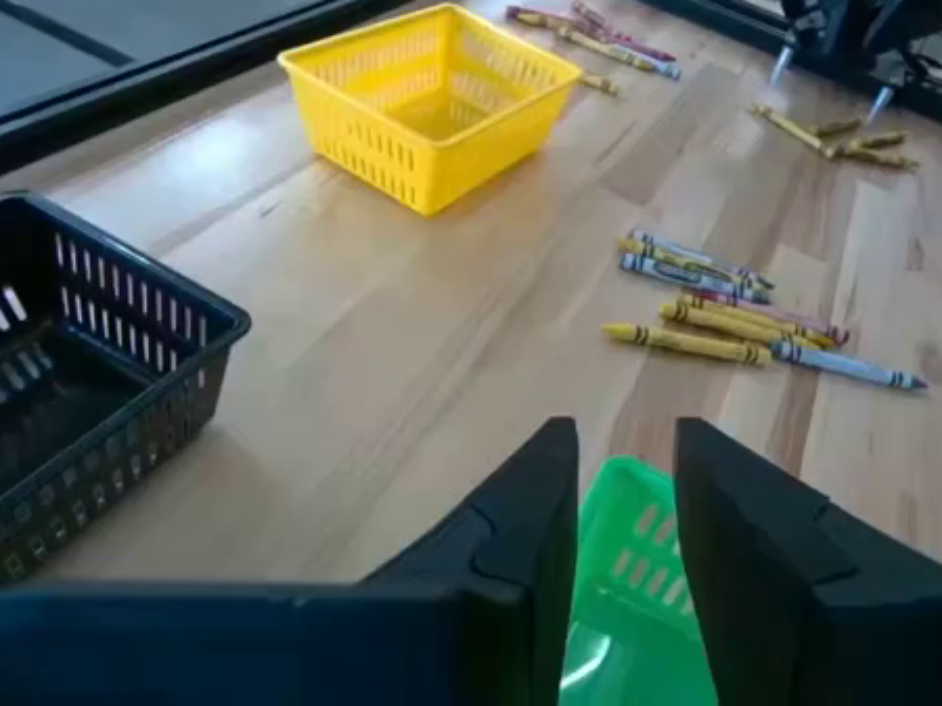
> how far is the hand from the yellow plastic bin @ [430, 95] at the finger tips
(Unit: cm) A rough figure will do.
42 cm.
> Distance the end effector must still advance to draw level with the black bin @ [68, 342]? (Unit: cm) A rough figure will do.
About 15 cm along the axis.
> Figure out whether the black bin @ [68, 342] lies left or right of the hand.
Left!
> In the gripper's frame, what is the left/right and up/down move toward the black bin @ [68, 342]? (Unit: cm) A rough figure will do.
The gripper should go 21 cm left and 4 cm down.
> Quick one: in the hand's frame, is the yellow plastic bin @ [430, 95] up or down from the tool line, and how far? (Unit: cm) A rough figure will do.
Shift 5 cm up.
